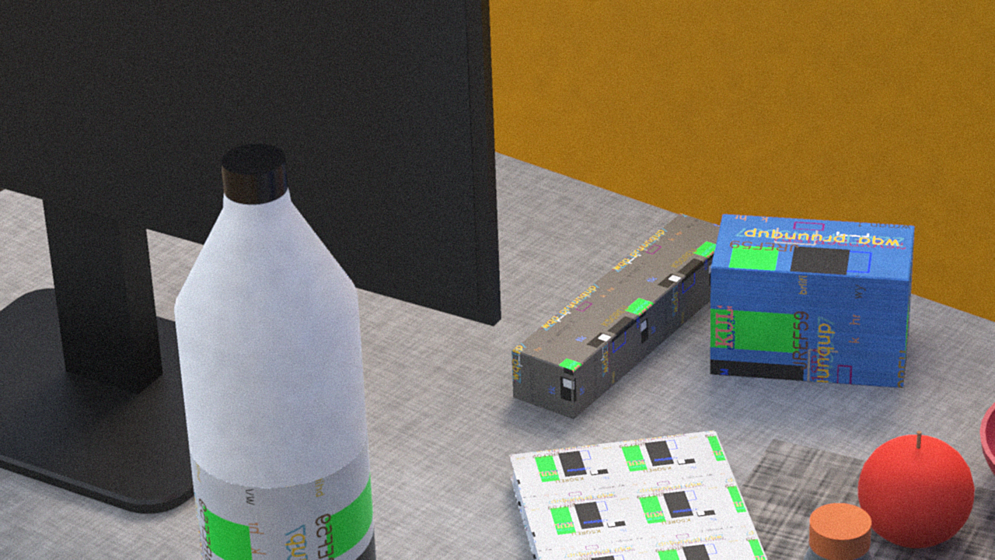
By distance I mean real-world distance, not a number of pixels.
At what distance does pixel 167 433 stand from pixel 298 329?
35.8 centimetres

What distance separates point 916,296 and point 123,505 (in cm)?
52.1

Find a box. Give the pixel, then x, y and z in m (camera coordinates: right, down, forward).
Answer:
(617,320), at (0.073, 0.024, 1.678)

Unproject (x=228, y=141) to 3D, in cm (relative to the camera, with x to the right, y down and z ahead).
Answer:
(-14.7, -7.5, 151.9)

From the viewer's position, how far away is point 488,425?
164.8 centimetres

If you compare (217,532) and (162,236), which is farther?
(162,236)

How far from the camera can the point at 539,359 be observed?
1644 millimetres

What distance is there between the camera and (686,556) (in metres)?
1.506

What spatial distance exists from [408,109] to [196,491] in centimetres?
23.0

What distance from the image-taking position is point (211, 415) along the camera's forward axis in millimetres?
1325

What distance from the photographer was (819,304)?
5.402ft

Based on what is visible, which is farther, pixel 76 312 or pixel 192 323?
pixel 76 312

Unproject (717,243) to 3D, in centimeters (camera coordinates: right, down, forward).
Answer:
(13.2, -2.2, 166.9)

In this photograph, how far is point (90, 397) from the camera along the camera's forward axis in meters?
1.670

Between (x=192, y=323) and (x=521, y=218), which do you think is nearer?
(x=192, y=323)

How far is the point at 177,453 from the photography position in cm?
161.7

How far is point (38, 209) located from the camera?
1.887 metres

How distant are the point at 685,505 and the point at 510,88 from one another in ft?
2.566
